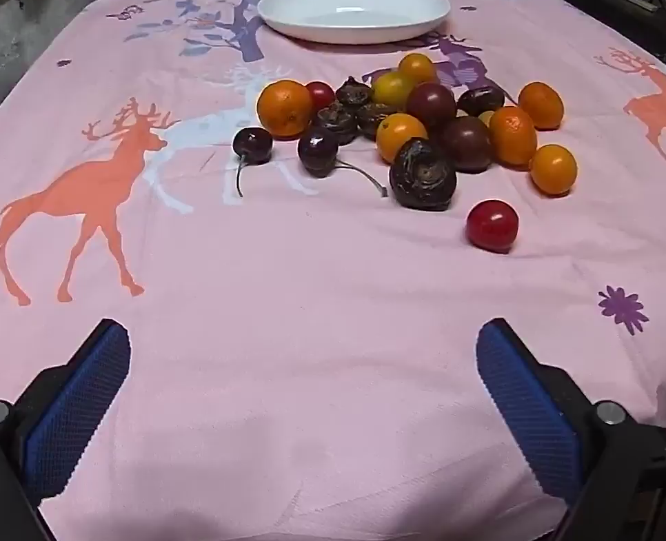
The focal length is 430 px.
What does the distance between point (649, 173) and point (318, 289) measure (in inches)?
11.78

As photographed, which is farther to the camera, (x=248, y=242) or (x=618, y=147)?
(x=618, y=147)

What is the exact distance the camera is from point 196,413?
181 mm

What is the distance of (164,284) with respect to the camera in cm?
23.7

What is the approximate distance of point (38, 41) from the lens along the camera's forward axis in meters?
1.00

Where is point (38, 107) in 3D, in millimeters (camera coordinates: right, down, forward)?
(-341, -177, 377)

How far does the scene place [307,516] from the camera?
5.84 inches

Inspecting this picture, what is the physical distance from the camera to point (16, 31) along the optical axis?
936mm

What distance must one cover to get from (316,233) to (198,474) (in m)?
0.15

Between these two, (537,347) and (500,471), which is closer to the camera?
(500,471)

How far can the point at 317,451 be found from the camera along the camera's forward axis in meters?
0.17

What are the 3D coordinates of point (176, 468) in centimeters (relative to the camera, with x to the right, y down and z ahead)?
(-6.5, 8.9, 16.1)

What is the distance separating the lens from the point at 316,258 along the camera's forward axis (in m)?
0.25

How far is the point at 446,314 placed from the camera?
21.5 cm

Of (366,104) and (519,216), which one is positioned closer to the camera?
(519,216)

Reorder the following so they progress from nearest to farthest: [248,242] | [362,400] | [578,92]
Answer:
[362,400] → [248,242] → [578,92]

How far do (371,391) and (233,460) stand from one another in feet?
0.22

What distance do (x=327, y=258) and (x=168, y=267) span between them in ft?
0.32

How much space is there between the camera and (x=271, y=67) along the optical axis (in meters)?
0.41

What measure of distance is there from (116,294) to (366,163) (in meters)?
0.19

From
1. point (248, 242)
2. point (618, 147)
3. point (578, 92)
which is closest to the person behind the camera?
point (248, 242)

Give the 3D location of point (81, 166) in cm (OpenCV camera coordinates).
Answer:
(-21.3, -8.3, 30.7)

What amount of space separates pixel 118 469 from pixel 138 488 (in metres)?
0.01
